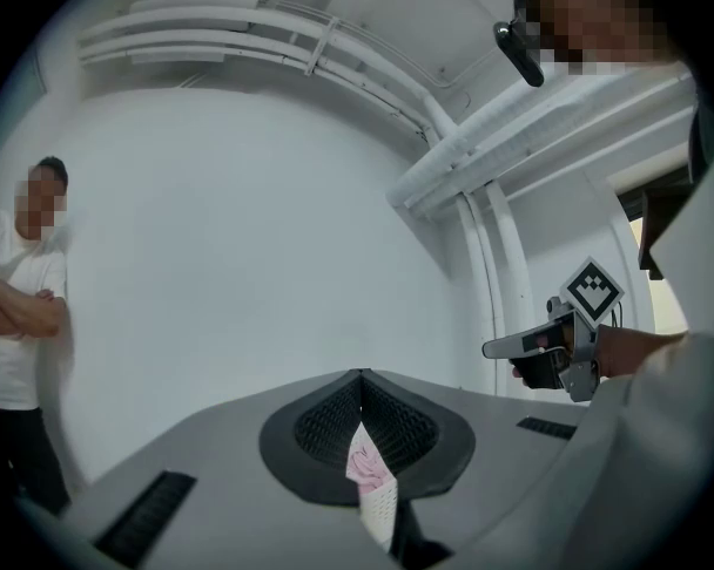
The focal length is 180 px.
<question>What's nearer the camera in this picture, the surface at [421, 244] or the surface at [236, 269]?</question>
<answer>surface at [236, 269]</answer>
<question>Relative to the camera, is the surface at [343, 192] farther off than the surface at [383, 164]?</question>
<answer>No.</answer>
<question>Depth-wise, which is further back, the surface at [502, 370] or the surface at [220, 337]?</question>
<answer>surface at [502, 370]</answer>
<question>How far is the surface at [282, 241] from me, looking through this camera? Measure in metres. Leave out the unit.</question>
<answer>0.653</answer>
